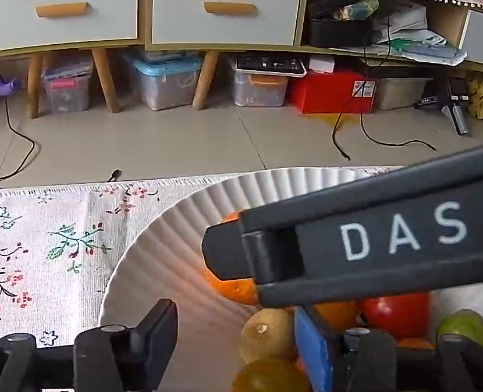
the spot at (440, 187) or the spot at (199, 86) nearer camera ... the spot at (440, 187)
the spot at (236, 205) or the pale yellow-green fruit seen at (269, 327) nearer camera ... the pale yellow-green fruit seen at (269, 327)
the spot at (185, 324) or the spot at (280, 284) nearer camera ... the spot at (280, 284)
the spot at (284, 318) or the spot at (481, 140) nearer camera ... the spot at (284, 318)
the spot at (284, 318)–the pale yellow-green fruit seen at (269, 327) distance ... 0.7 cm
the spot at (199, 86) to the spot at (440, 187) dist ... 109.4 cm
